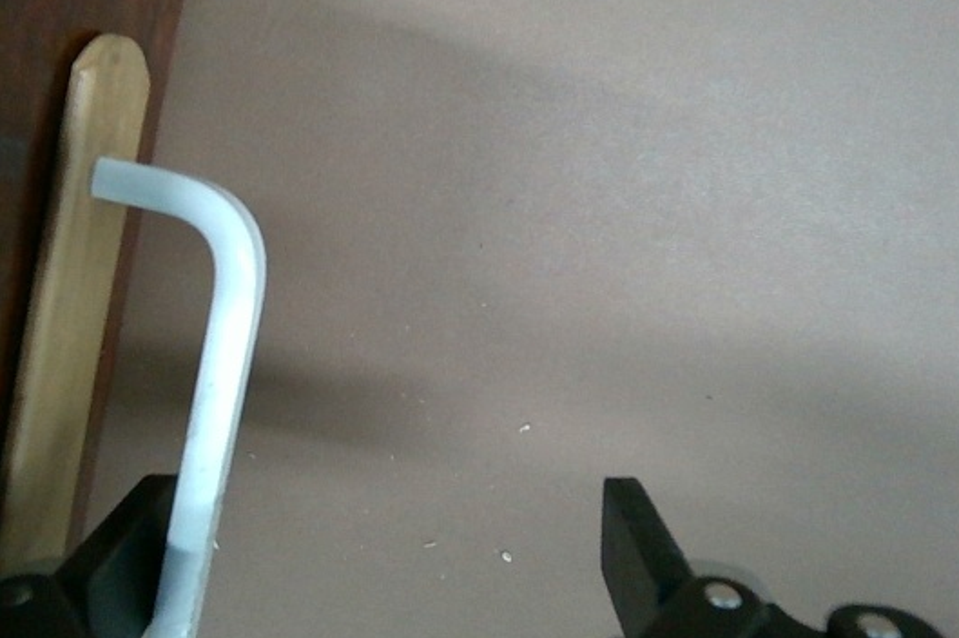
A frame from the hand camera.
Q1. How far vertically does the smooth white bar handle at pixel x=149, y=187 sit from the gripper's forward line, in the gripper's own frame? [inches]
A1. up by 3.0 inches

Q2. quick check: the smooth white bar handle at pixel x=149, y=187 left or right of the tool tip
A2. left

